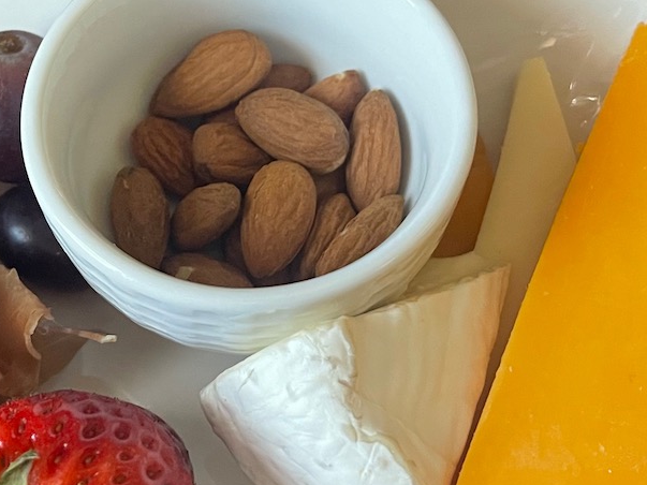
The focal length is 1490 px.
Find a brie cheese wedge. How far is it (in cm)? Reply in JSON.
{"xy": [367, 414], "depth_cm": 23.6}
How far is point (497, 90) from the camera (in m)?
0.30
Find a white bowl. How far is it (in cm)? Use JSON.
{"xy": [299, 28], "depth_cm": 28.4}
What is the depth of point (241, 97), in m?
0.28
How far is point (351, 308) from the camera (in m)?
0.24
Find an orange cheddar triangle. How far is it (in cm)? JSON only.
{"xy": [605, 397], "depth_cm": 24.7}
